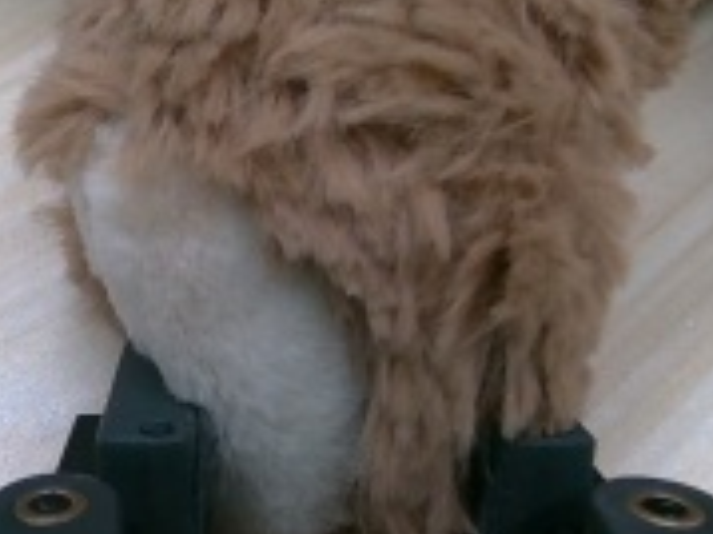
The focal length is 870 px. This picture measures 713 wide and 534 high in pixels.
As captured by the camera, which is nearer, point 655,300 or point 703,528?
point 703,528

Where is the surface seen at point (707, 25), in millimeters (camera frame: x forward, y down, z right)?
(172, -44, 63)

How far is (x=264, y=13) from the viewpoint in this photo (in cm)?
6.5

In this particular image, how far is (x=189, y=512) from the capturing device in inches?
2.60

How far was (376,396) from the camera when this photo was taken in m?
0.07

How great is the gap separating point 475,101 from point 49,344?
76 mm

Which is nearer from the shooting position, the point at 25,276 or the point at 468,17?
the point at 468,17

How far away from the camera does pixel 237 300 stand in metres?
0.07

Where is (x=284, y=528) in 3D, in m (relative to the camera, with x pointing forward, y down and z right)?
(0.071, 0.022, -0.006)

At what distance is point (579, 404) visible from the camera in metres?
0.07

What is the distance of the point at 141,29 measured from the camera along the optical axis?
2.68 inches

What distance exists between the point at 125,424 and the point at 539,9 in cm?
4.5

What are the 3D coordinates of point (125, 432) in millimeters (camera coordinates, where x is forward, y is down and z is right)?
(65, 13, -18)

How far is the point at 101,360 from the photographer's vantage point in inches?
4.54

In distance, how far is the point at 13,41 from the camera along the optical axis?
0.15 meters

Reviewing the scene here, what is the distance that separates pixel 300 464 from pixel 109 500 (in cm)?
1.5

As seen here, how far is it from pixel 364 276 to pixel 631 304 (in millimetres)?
80

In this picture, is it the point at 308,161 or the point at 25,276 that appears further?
the point at 25,276

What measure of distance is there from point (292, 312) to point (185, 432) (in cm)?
1.3

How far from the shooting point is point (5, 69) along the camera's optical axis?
0.478ft
